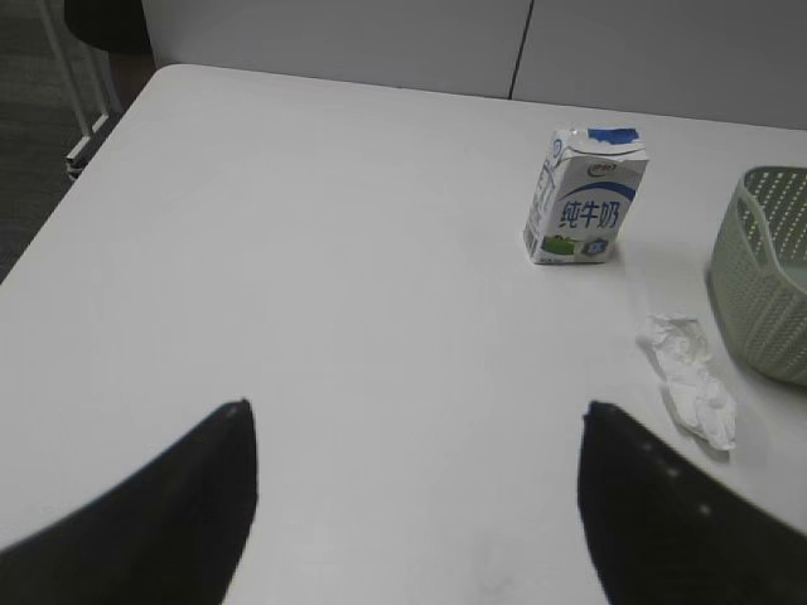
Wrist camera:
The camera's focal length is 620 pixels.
The basket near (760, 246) is positioned to the gripper's right.
The carton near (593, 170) is positioned to the gripper's right.
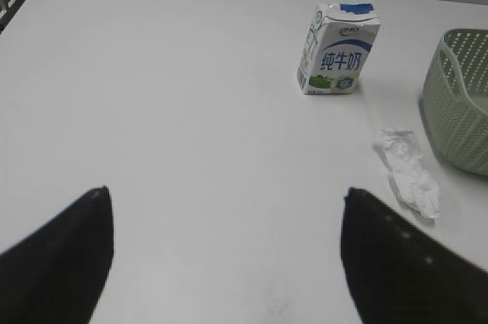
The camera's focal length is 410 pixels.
The basket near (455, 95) is positioned to the gripper's right.
The carton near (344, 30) is positioned to the gripper's right.
